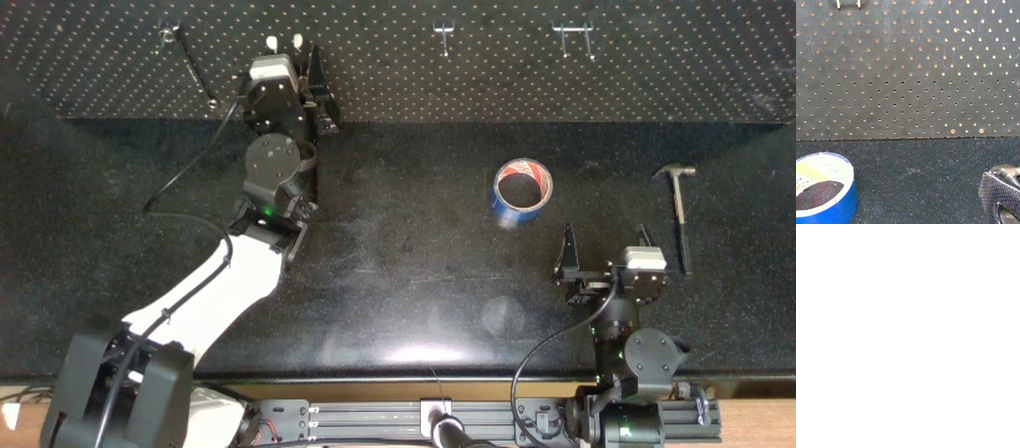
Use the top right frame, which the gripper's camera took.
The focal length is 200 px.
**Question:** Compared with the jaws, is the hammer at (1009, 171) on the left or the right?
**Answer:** Right.

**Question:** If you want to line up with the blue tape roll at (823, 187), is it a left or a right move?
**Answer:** Left.

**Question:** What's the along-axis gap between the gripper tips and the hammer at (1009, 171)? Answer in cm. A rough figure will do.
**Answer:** 13 centimetres.

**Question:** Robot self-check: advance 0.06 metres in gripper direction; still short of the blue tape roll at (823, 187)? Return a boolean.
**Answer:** True

